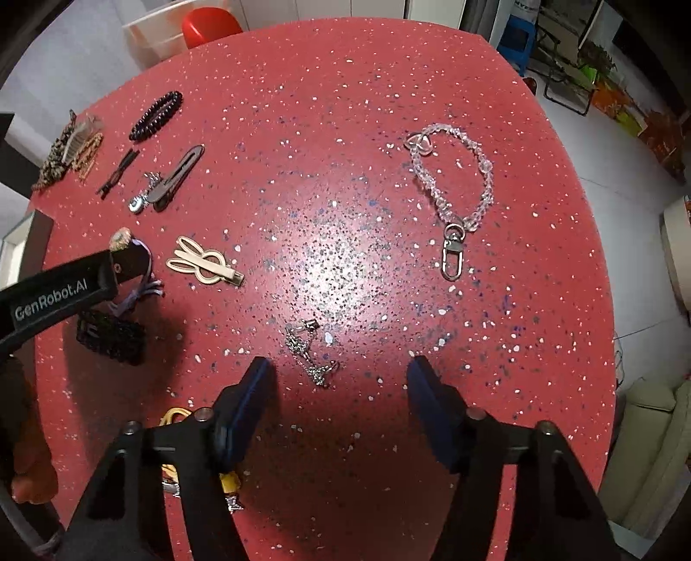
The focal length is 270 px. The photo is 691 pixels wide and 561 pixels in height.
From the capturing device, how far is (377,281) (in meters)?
0.134

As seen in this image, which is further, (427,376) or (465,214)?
(465,214)

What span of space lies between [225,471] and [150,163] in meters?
0.227

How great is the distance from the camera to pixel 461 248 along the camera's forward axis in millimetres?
132

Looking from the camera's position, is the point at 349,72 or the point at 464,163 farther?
the point at 349,72

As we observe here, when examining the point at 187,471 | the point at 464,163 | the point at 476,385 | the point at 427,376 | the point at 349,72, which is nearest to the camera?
the point at 187,471

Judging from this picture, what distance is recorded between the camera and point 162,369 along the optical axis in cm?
12.9

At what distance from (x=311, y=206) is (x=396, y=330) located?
0.267 feet

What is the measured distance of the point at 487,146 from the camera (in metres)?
0.150

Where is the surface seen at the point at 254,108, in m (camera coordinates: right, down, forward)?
(-0.066, -0.147, 0.164)

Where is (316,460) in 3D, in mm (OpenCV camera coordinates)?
(-11, 85, 118)

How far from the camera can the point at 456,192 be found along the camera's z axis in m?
0.142

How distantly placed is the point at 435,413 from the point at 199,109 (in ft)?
0.901

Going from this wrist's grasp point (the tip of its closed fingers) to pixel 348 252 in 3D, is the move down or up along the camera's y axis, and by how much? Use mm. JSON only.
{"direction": "up", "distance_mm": 59}

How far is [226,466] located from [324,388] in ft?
0.222

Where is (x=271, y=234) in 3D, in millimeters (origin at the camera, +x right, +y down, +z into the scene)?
(-37, -34, 141)

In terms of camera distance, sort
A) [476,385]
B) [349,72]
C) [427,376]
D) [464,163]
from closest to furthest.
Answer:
[427,376] < [476,385] < [464,163] < [349,72]

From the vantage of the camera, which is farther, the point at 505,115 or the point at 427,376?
the point at 505,115

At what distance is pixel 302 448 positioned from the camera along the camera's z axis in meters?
0.119

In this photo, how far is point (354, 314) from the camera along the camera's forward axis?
0.131 meters

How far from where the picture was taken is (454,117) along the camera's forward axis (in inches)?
6.13

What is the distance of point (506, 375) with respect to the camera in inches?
4.77

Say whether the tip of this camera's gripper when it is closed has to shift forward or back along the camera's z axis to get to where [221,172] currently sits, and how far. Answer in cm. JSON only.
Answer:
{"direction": "forward", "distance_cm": 2.3}

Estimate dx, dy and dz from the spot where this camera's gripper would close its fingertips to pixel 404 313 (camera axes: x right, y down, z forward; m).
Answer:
(0.032, -0.028, 0.001)

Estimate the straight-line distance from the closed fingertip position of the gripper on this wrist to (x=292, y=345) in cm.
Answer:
2.7

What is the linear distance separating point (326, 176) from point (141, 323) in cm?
14.7

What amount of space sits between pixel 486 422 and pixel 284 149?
7.08 inches
